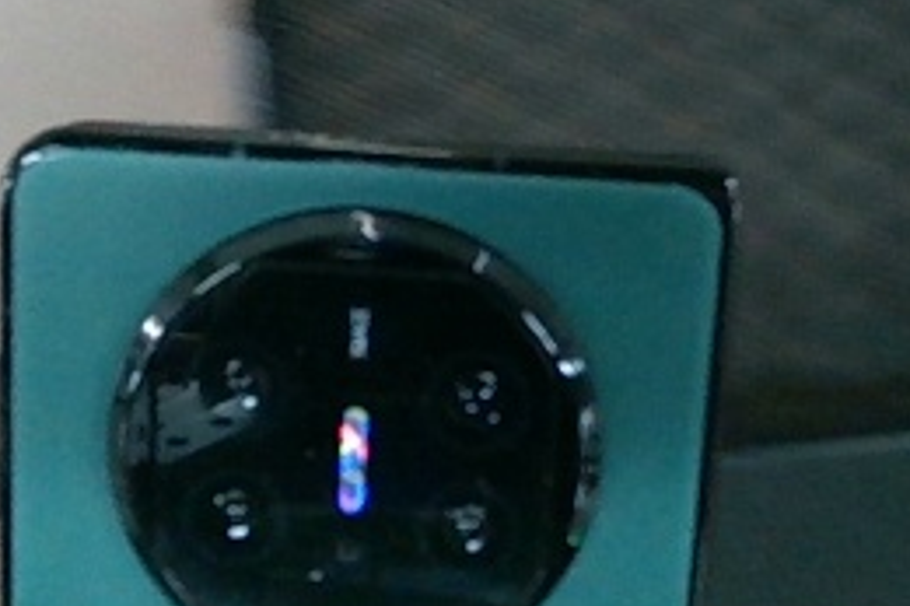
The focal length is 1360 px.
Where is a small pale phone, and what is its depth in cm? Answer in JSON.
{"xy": [351, 415], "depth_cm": 12.5}
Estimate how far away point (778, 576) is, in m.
0.405
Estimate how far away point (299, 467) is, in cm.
12.6
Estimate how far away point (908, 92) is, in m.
0.401
